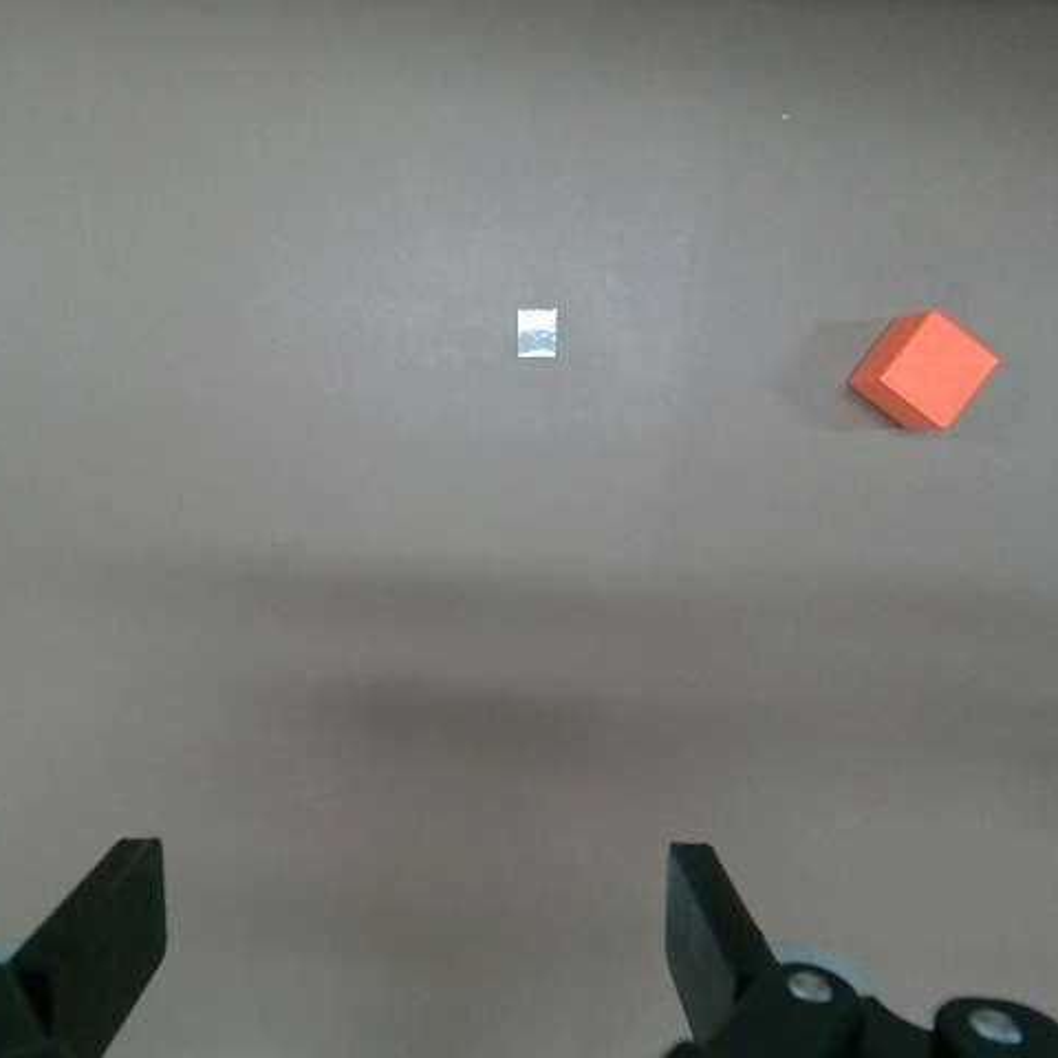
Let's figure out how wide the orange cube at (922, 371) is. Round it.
0.06 m.

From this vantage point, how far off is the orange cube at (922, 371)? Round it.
0.48 m.

